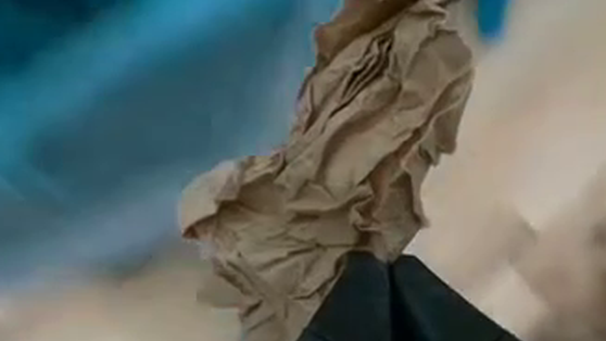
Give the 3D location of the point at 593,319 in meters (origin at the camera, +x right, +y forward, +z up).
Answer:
(0.192, 0.383, -0.098)

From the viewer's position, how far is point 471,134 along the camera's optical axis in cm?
42.6

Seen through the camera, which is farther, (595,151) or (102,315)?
(595,151)

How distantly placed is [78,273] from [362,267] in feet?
1.067

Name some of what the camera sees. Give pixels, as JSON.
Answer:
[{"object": "crumpled brown paper wad", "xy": [340, 139]}]

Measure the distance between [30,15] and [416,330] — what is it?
0.961ft

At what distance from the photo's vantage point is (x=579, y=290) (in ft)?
1.276

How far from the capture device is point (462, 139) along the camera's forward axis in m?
0.424

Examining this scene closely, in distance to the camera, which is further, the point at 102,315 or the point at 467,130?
the point at 467,130

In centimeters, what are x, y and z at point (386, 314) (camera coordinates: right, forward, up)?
(1.1, 8.0, -1.9)

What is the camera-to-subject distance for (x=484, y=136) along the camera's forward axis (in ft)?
1.396

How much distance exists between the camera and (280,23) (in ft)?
0.695

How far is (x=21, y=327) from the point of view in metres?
0.372

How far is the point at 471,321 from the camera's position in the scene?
0.252ft

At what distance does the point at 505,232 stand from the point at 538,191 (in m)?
0.040

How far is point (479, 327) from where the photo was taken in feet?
0.245

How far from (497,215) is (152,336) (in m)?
0.239
